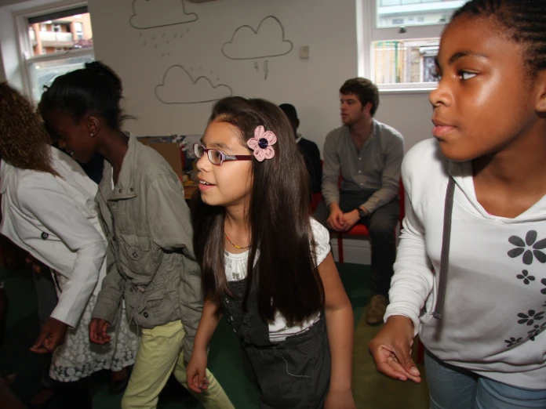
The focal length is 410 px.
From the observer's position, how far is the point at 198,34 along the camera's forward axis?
12.9 ft

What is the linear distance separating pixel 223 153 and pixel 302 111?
2593mm

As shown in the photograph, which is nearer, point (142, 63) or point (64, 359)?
point (64, 359)

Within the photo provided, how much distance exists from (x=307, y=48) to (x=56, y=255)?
2.61 metres

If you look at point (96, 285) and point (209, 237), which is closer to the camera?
point (209, 237)

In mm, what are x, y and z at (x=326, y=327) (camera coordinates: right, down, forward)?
(162, 370, 1241)

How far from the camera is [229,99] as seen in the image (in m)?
1.20

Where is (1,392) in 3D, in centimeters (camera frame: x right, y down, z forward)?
(-96, 67, 145)

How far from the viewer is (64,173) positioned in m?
1.81

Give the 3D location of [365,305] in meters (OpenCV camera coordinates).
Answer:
(0.66, 0.72, 2.93)

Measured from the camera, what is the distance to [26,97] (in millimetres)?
1792

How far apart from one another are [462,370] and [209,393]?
3.01 feet

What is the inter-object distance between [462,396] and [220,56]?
3.50 m

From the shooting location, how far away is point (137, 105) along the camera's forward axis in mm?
4444

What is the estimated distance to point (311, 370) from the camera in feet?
3.95

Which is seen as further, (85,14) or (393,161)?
(85,14)

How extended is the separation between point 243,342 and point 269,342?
0.12m

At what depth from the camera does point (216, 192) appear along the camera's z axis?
45.0 inches

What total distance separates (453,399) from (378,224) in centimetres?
172

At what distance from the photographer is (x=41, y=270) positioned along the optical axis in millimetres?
2019

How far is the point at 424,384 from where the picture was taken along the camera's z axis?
6.87ft

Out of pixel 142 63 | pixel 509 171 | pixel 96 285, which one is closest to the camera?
pixel 509 171

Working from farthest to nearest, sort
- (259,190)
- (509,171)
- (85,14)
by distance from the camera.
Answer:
(85,14) → (259,190) → (509,171)
